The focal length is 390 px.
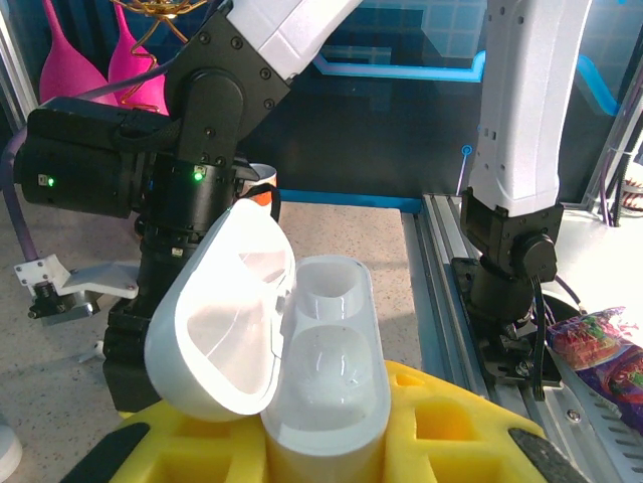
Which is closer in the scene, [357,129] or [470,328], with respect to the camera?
[470,328]

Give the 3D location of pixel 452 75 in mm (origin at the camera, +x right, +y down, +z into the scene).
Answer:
(205, -257, 606)

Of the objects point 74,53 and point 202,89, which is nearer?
point 202,89

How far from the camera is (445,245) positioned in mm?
567

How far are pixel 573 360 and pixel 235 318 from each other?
0.391 meters

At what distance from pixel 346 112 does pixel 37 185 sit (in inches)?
19.91

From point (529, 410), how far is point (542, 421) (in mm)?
14

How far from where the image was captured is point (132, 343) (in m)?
0.259

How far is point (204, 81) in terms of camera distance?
0.705 feet

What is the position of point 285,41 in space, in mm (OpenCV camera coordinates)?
(-21, -115, 224)

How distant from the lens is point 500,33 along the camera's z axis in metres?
0.286

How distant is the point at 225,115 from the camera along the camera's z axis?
22.7 cm

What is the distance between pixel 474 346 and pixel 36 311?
382mm

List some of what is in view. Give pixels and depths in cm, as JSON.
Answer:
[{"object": "charging case", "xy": [322, 363], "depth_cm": 6.5}]

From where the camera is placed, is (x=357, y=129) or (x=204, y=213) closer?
(x=204, y=213)

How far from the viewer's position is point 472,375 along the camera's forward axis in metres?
0.373

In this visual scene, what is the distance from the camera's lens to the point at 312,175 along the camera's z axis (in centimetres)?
71.8

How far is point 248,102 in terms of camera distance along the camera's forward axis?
233 millimetres
